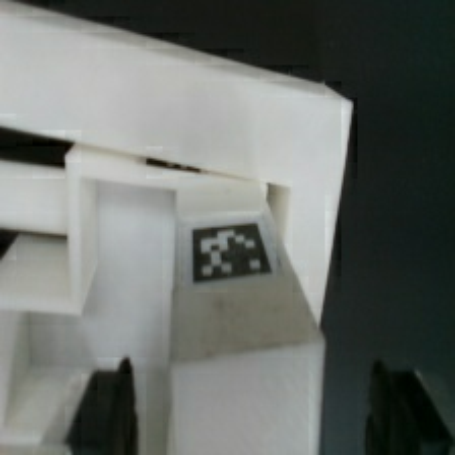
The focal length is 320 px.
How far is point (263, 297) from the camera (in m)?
0.072
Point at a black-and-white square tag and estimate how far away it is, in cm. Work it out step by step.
Location: (226, 252)
Endpoints: (193, 256), (263, 247)
Size in pixels = √((263 - 193)² + (256 - 247)²) = 71 px
Physical size ≈ 1.9 cm
Distance = focal length · physical size / size in pixels = 320 · 1.9 / 71 = 8.6 cm
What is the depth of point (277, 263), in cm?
8.2
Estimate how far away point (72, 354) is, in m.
0.153
